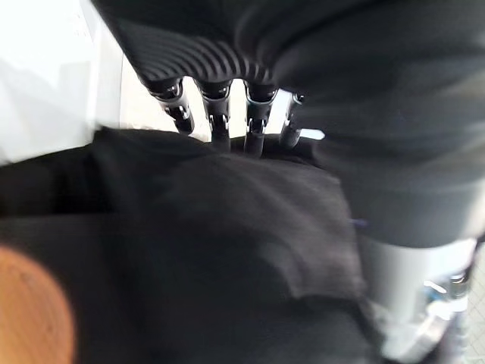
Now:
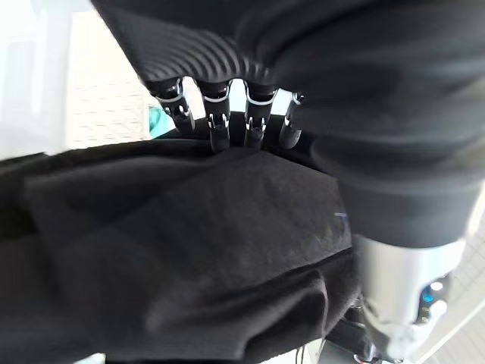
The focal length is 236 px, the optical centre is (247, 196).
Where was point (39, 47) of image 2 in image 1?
[89, 73]
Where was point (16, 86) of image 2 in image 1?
[65, 117]
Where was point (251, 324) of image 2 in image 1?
out of view
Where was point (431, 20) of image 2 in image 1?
on the gripper
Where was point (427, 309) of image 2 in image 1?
on the gripper
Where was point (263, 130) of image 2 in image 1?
on the gripper
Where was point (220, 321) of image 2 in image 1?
out of view
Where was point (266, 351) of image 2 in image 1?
out of view
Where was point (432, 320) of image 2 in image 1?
on the gripper
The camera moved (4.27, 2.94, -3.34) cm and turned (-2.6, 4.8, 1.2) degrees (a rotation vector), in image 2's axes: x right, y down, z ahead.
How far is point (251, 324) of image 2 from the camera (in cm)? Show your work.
Match in image 1: out of view, so can't triangulate
Estimated depth ≈ 13.7 cm
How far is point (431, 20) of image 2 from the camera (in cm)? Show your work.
Match in image 1: it moves with the camera, so can't triangulate
Estimated depth ≈ 4.5 cm
